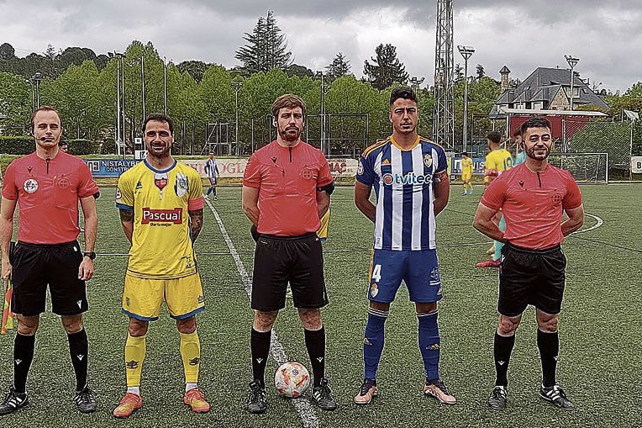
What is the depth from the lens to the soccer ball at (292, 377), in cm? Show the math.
Edge pixels: (292, 361), (292, 398)
True size across the line of sight ≈ 26.4 cm
Size in pixels = 398 - 361 = 37 px
Focal length ≈ 780 px
Depth = focal length · true size / size in pixels = 780 · 26.4 / 37 = 556.5 cm
